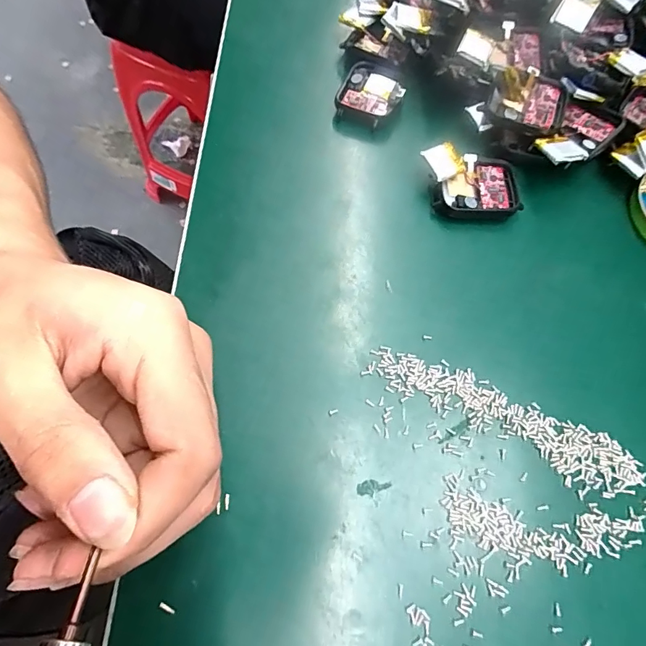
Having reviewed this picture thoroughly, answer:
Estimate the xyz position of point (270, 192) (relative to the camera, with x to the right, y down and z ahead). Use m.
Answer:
(-0.030, -0.075, 0.250)

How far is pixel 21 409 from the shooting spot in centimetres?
10.9

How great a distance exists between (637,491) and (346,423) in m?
0.13

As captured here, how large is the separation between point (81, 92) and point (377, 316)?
4.682 feet

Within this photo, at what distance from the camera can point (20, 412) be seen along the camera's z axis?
108 millimetres

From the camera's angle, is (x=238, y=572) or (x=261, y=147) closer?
(x=238, y=572)

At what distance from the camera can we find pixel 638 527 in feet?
0.60

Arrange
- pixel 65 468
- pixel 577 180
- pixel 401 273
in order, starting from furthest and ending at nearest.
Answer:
pixel 577 180 > pixel 401 273 > pixel 65 468

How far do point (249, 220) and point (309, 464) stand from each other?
0.437ft

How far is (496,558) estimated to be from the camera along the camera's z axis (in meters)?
0.18

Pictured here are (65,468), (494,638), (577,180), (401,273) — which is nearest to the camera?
(65,468)

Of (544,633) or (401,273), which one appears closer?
(544,633)

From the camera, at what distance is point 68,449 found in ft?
0.35

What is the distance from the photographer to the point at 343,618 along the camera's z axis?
168mm

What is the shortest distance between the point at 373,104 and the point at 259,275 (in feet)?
0.44

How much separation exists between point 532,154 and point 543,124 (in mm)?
16

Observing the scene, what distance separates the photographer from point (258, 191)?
0.816 ft

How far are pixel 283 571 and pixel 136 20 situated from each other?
2.405 feet

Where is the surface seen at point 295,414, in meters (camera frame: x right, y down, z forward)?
(-0.013, 0.042, 0.199)

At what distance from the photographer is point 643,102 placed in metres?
0.26

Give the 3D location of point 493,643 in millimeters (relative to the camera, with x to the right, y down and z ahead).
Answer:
(65, 122, 165)

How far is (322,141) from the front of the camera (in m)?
0.27

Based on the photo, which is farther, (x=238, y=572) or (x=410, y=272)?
(x=410, y=272)
